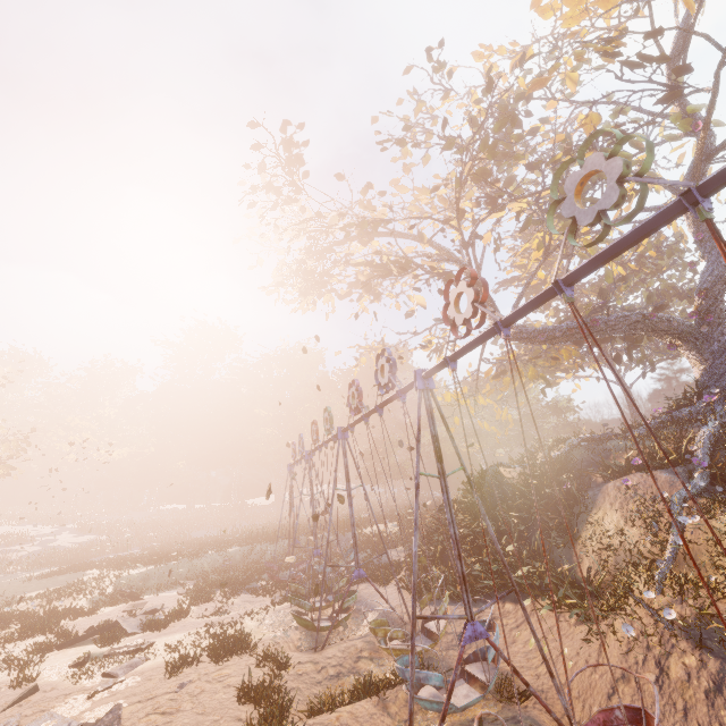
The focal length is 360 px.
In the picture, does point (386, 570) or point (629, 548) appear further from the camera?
point (386, 570)

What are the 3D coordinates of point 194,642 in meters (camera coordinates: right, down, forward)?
(-5.68, 9.42, 12.23)

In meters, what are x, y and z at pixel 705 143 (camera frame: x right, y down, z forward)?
(14.58, -9.36, 15.48)

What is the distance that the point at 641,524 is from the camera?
1055cm

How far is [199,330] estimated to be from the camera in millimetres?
77125

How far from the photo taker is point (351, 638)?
12086 mm

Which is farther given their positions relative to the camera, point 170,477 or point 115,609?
point 170,477

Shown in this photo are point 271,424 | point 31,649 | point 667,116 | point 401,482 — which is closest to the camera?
point 31,649

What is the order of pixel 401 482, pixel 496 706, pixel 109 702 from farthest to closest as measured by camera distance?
1. pixel 401 482
2. pixel 109 702
3. pixel 496 706

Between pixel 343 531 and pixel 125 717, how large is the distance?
21.1 m

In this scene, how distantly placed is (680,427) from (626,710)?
13.4 metres

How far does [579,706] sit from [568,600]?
2.57 metres

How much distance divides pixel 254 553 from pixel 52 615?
1228 cm

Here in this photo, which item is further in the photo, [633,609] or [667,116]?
[667,116]

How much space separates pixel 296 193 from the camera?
21547 millimetres

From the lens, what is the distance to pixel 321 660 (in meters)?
9.76

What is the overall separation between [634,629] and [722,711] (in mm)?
1657

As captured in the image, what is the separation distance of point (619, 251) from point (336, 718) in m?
9.27

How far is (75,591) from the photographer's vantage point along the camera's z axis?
818 inches

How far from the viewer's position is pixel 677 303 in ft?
124

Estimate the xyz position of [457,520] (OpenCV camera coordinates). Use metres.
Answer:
(4.28, 7.10, 16.41)

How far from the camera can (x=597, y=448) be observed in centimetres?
1532

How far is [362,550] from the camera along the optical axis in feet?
76.6
